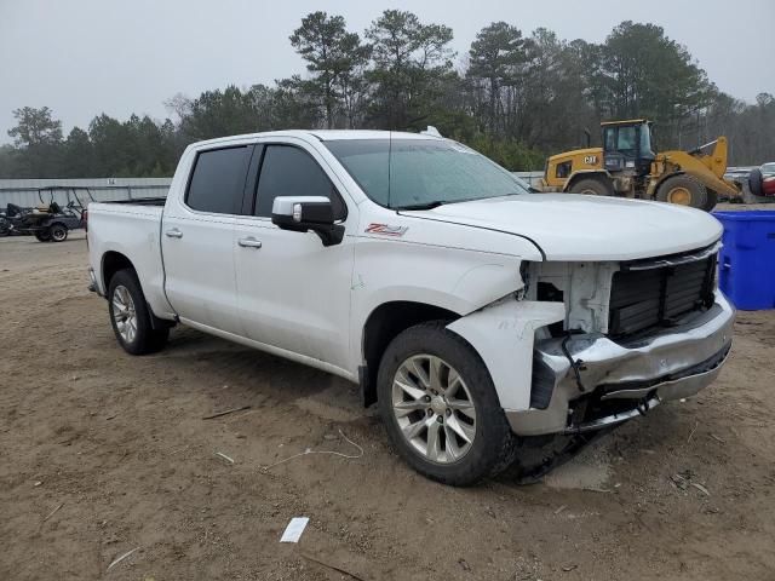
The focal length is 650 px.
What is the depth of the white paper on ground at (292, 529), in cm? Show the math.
Edges: (302, 516), (288, 543)
Real span ≈ 14.4 cm
Apparent span = √((302 - 288)² + (543 - 516)²) = 30 px
Distance from the camera = focal length · real span / apparent span = 650 · 14.4 / 30 = 312.0 cm
